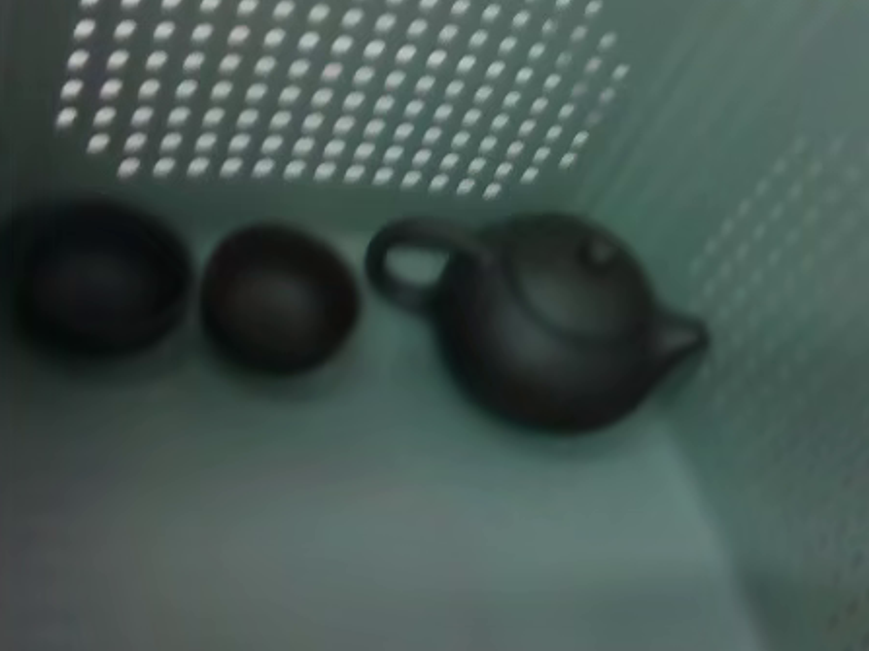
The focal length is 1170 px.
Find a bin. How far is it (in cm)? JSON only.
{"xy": [341, 53], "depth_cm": 34.7}
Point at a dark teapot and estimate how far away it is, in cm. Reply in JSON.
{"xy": [535, 325], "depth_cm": 37.4}
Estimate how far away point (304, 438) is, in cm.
35.8
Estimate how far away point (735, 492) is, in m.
0.40
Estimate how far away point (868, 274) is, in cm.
34.9
